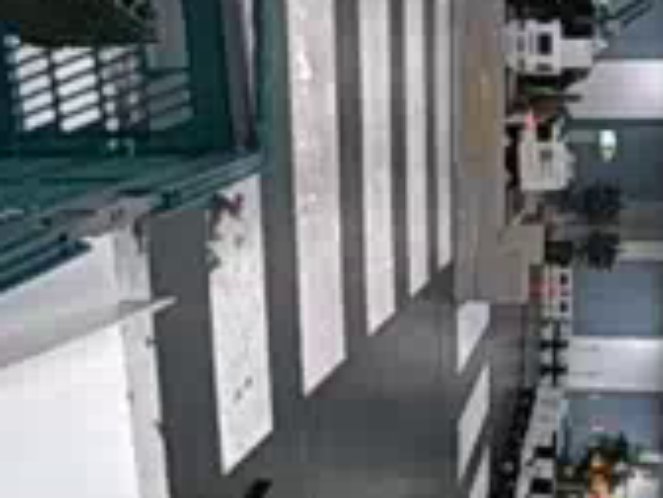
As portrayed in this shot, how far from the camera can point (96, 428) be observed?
2.031 ft

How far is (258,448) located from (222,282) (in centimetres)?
63.1

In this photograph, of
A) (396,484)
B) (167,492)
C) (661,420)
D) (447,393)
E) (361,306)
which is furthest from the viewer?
(661,420)

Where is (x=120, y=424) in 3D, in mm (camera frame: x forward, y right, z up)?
(648, -150, -128)

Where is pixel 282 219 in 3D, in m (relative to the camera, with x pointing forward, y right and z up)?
(3.064, -0.159, 0.100)

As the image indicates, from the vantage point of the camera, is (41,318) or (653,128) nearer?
(41,318)

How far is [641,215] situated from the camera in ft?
37.89

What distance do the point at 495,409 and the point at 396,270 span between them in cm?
502.8

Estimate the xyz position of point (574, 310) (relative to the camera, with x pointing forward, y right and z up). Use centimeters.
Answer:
(1189.5, 347.5, -87.1)

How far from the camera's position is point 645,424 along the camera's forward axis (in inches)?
452.81

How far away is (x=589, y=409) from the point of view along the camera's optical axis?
38.703 ft

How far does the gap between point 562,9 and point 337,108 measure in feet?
20.42

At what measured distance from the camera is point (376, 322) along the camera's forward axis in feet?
14.25

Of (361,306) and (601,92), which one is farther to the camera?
(601,92)

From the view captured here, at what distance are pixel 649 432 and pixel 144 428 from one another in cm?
1079.2

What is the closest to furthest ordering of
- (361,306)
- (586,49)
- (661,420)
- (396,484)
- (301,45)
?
(301,45), (361,306), (396,484), (586,49), (661,420)

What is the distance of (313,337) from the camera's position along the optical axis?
341.1cm

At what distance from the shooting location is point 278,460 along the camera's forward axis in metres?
3.05

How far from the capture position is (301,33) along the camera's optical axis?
10.681 ft

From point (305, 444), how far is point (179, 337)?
3.714 feet

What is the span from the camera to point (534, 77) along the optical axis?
9774 millimetres

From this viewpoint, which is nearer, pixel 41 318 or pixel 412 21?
pixel 41 318

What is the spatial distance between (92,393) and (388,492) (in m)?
4.24
